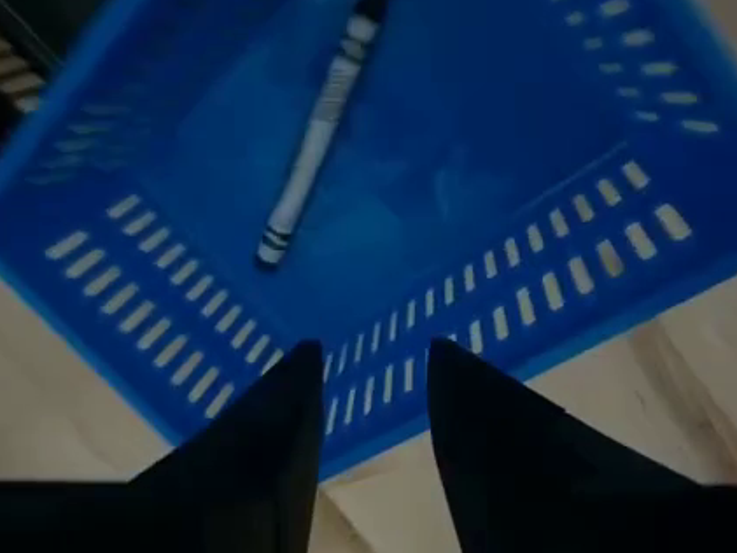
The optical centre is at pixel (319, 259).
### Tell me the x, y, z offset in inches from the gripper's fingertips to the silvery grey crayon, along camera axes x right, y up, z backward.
[-0.5, 2.3, -2.0]

